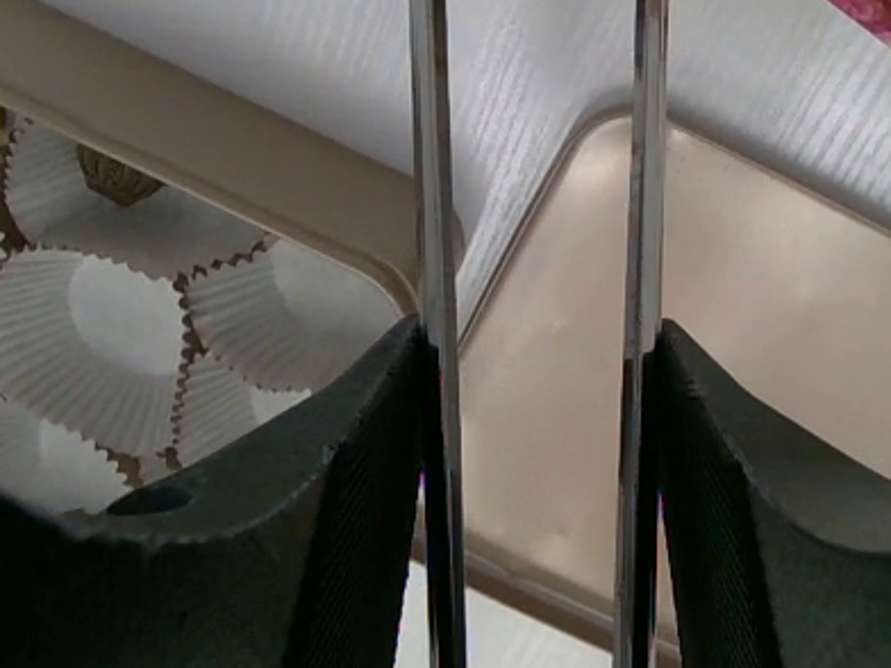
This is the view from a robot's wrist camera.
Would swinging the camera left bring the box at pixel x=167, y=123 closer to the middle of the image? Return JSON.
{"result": "yes"}
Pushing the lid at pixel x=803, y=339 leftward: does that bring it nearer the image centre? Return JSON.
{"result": "yes"}
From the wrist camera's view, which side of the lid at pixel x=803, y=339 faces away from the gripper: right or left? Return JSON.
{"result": "right"}
